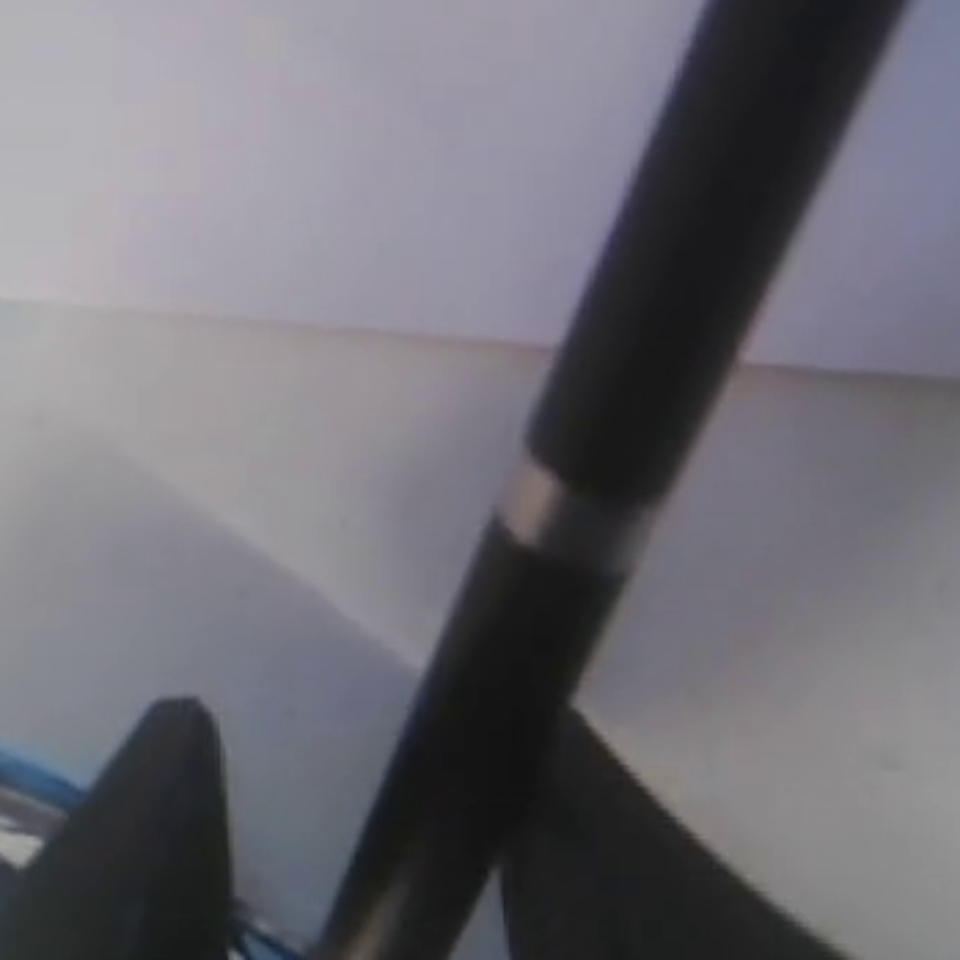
[request] Give the fingertip-relative position of the paper at (342, 86), gripper frame. (in centimetres)
[reply] 0.0 cm to the left, 6.1 cm up and 2.7 cm forward, relative to the hand.
